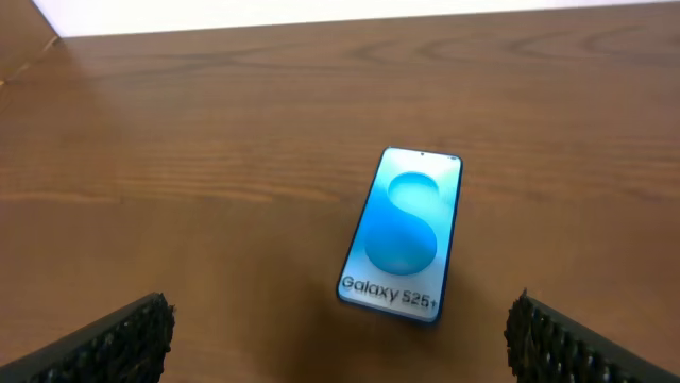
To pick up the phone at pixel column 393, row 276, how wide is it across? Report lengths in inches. 2.9
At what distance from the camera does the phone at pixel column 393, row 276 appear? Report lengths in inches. 9.9
